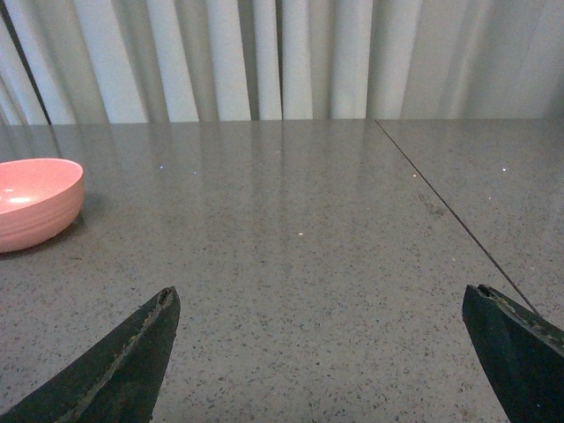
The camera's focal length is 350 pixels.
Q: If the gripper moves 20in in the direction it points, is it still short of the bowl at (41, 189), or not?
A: No
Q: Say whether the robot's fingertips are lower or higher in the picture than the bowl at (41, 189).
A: Lower
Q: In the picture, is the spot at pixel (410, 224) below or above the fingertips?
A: Above
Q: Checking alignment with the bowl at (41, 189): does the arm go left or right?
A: Left
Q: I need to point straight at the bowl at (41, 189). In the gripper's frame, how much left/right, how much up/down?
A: Left: 11.2in, then down: 4.1in
